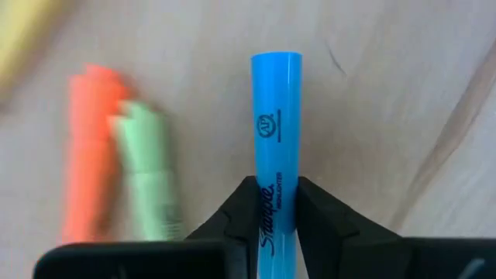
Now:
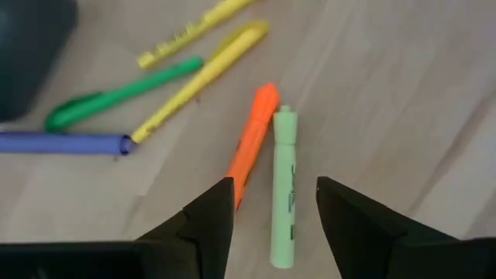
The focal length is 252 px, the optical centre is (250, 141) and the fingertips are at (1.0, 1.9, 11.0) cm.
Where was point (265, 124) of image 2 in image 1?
[103, 140]
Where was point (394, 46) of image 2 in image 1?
out of view
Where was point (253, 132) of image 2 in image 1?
[81, 159]
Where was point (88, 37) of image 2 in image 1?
out of view
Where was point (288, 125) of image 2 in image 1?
[142, 141]
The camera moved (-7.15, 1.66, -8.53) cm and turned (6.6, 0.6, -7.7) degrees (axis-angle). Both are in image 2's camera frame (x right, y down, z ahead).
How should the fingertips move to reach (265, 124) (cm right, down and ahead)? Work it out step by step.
Match in image 1: (103, 140)
Lens distortion: small
Corrected for the turn = (103, 140) rotated by (-6.6, -0.6, 7.7) degrees = (99, 149)
Disparity in x = 99 - 265 = -166 px
Pixels from centre = 99 - 250 = -151 px
Depth = (focal length * move right - pixels from centre * move ahead) / disparity = (252 * (-7.15) - (-151) * (-8.53)) / (-166) = (-1801.8 - 1288.03) / (-166) = -3089.83 / (-166) = 18.6 cm
Right of the camera = (x - centre x) * depth / focal length = (265 - 250) * 18.6 / 252 = 1.1 cm
Down from the camera = (y - centre y) * depth / focal length = (124 - 141) * 18.6 / 252 = -1.3 cm
Offset = (right, down, depth) - fingertips = (1.1, -1.3, 18.6) - (1.0, 1.9, 11.0) = (0.1, -3.2, 7.6) cm
Between the fingers? no
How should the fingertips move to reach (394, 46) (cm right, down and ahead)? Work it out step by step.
Match in image 1: out of view, so can't triangulate
Estimated depth: about 20.0 cm
Right of the camera: about 11.6 cm
Down from the camera: about -7.7 cm
Offset = (right, down, depth) - fingertips = (11.6, -7.7, 20.0) - (1.0, 1.9, 11.0) = (10.6, -9.6, 9.0) cm
Between the fingers? no
